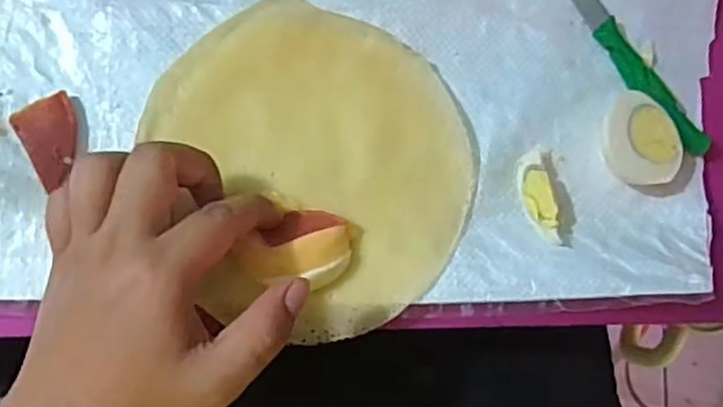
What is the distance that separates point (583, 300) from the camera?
36.0 cm

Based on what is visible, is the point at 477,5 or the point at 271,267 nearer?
the point at 271,267

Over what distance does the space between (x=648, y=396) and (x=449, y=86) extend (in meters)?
0.845

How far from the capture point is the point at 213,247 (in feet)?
1.037

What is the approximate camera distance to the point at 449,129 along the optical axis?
0.384m

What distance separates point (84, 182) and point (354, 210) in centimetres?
13.3

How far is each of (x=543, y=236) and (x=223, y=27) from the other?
0.656ft

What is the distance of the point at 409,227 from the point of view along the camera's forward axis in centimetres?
37.8

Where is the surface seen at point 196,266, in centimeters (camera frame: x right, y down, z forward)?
(-7.1, 2.8, 30.7)

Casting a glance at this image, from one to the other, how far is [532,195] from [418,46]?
0.101m

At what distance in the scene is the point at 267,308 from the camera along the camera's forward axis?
30.8cm

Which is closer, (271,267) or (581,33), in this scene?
(271,267)

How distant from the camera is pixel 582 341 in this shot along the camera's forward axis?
1.394ft

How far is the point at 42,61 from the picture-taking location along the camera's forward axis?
371mm

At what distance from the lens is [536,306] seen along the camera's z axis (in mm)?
364

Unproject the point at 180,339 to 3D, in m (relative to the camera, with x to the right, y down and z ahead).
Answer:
(-0.076, 0.058, 0.297)

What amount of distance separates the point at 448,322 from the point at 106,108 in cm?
20.7

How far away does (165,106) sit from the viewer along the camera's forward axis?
37.3 centimetres

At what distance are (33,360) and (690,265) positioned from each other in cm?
32.6

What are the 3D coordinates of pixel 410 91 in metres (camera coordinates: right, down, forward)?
(0.027, -0.058, 0.385)
